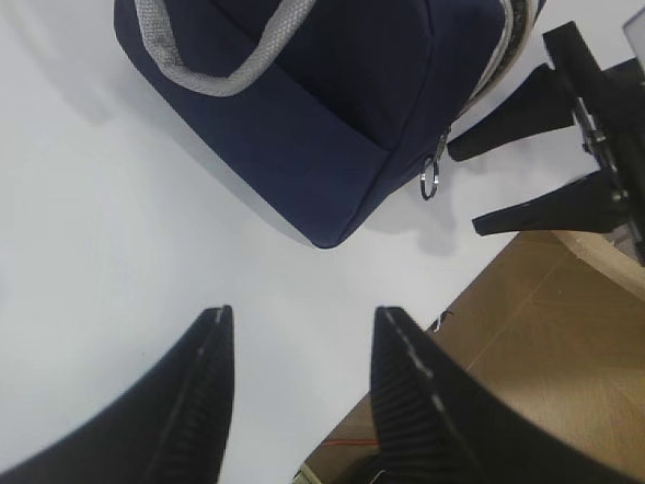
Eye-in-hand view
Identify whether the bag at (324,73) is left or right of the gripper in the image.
right
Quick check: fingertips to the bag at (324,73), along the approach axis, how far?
6.3 inches
